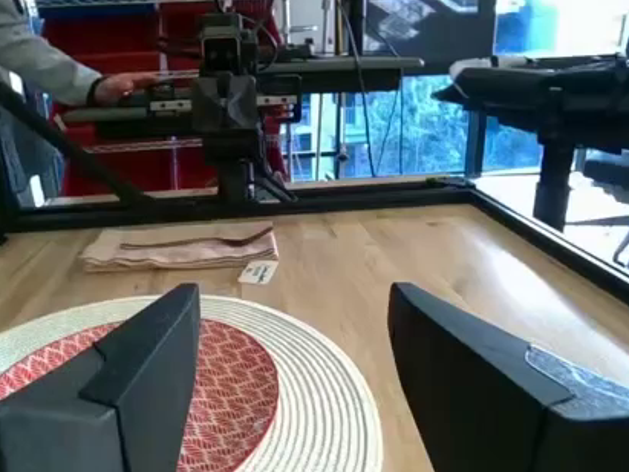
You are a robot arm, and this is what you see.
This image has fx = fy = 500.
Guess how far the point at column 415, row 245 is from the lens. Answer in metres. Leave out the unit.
0.647
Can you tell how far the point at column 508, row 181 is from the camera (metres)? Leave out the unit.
3.652
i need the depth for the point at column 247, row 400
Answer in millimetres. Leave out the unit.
356
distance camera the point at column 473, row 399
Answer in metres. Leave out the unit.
0.078
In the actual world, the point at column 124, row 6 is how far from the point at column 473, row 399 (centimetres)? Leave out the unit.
256.4
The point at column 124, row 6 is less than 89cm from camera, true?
No
